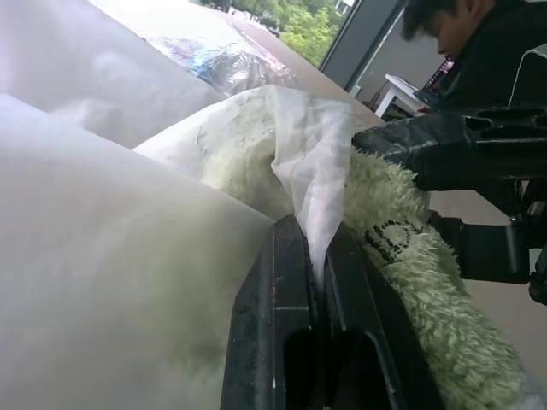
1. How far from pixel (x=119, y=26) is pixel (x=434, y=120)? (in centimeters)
It's about 24.1cm.
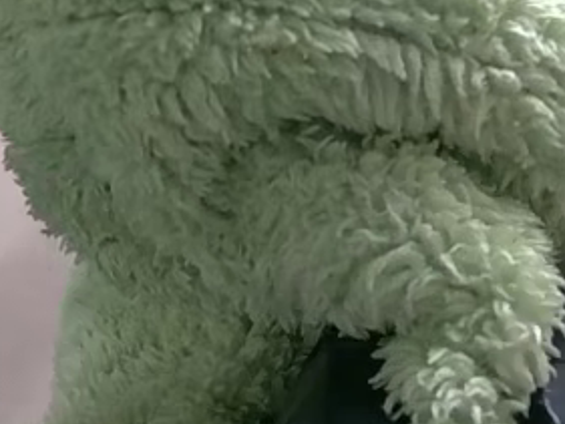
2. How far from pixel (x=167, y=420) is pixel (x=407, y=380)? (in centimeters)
It's about 3.0cm.
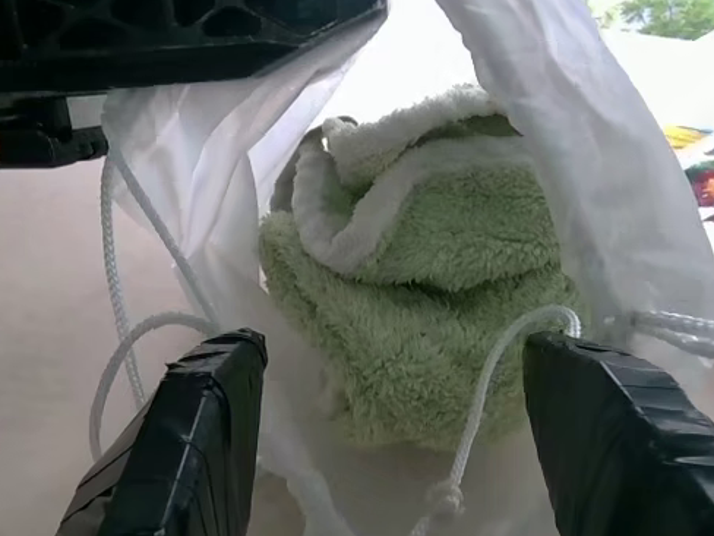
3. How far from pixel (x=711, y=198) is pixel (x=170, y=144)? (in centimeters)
It's about 25.0cm.
